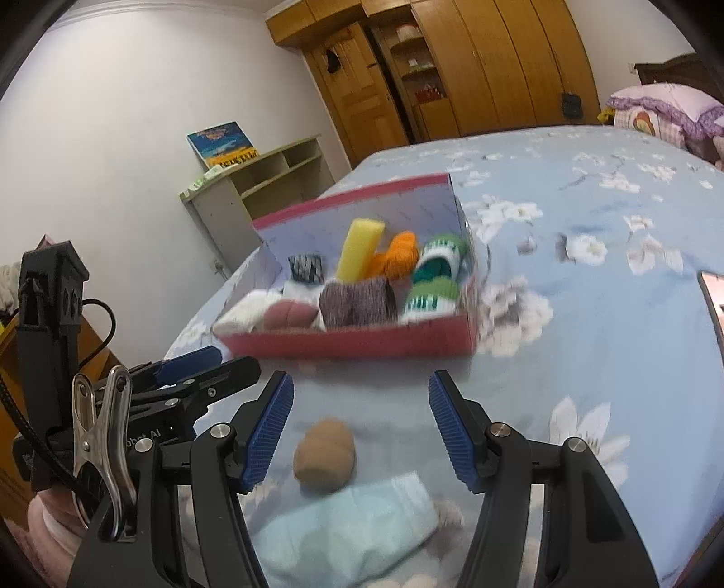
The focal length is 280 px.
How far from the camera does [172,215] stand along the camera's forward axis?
123.8cm

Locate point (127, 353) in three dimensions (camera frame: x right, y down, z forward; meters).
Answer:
(-1.160, 0.246, 0.989)

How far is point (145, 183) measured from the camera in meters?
1.051

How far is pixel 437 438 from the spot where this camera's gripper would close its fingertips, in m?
0.085

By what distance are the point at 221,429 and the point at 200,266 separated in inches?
65.02

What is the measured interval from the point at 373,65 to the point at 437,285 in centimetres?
326.6

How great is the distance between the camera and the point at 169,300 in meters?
1.239

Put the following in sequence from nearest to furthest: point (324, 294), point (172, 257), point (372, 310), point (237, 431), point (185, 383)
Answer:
1. point (237, 431)
2. point (185, 383)
3. point (372, 310)
4. point (324, 294)
5. point (172, 257)

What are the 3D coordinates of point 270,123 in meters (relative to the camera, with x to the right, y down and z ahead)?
(-0.810, -1.586, 1.979)

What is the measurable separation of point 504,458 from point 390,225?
0.299 metres

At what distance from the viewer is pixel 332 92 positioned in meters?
2.689

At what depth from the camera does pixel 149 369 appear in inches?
6.28

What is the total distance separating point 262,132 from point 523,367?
2451mm

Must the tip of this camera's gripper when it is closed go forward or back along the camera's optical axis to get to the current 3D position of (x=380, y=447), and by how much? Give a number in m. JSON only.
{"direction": "forward", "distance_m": 0.051}

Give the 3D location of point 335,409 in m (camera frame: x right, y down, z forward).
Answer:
(-0.022, 0.087, 0.217)

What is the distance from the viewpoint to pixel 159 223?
116.4 centimetres

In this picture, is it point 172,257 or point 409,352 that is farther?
point 172,257

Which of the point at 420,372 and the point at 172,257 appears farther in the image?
the point at 172,257

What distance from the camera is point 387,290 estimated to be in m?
0.247

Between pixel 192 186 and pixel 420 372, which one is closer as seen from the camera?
pixel 420 372

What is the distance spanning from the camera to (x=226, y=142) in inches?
59.89

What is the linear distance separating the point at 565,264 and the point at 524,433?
177 mm

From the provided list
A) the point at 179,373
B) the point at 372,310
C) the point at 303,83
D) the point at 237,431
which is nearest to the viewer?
the point at 237,431

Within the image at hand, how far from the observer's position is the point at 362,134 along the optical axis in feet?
9.742

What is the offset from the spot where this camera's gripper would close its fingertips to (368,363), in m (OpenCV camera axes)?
(0.004, 0.016, 0.112)

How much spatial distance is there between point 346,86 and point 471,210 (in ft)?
10.754

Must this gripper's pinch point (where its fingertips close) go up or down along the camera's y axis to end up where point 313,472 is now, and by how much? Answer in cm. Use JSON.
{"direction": "down", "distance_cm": 7.2}
